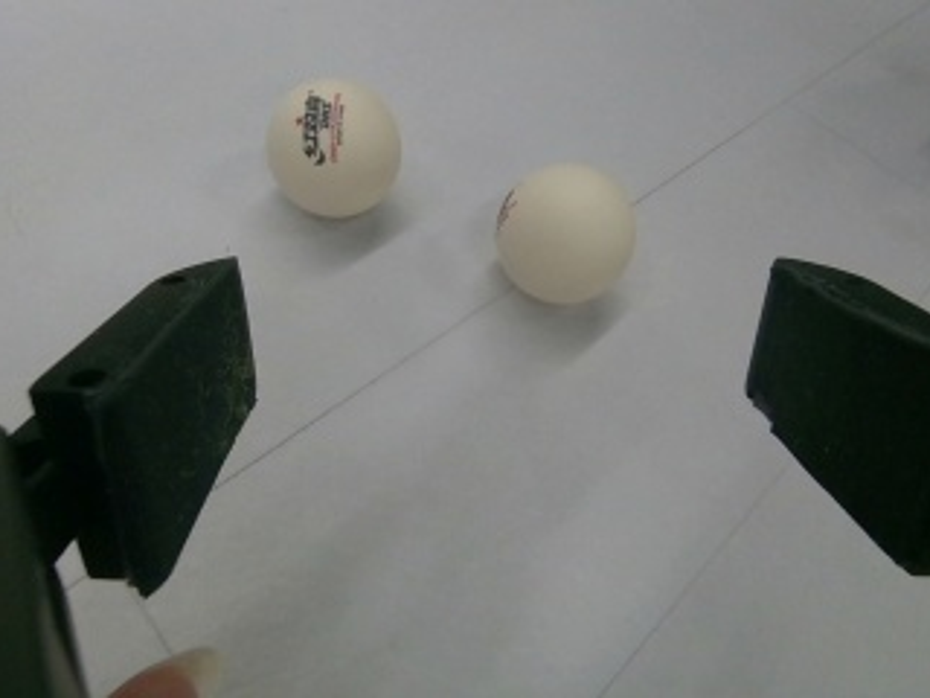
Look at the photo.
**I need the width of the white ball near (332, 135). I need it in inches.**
1.4 in wide.

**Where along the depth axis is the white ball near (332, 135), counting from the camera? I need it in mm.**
Its depth is about 170 mm.

